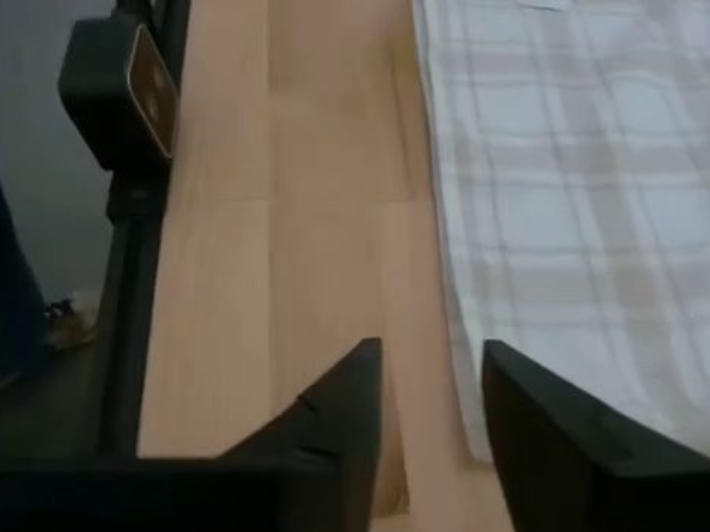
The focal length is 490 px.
am i left of the frame rail at 133,301
Reply YES or NO. -> NO.
How far ahead of your fingertips is the frame rail at 133,301, counting only the way the gripper faces, in centimeters? Roughly is fine. Number only. -> 8
